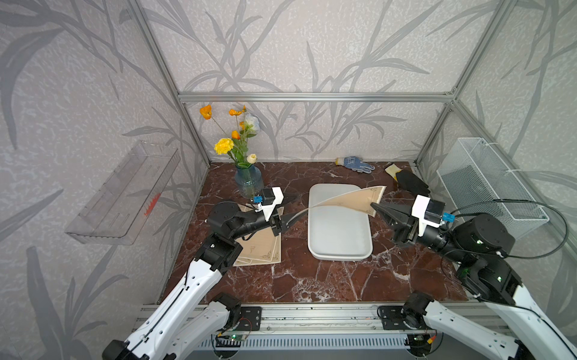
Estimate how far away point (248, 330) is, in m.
0.72
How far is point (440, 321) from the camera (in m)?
0.60
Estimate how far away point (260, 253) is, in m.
0.90
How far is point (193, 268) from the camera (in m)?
0.48
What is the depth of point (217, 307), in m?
0.62
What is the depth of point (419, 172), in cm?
124.7
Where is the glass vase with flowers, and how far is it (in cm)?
(249, 182), 99.4 cm
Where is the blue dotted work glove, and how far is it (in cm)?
(354, 163), 120.6 cm
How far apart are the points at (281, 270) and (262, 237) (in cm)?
16.0
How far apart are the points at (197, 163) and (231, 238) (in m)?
0.82
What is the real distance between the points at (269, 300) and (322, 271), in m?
0.22
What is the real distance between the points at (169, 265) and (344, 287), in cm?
72.0
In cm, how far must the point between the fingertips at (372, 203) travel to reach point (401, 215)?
6.4
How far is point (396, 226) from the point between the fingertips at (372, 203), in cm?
6.8
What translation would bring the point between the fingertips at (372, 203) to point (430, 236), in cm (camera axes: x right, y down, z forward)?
10.0, 6.1, -4.9
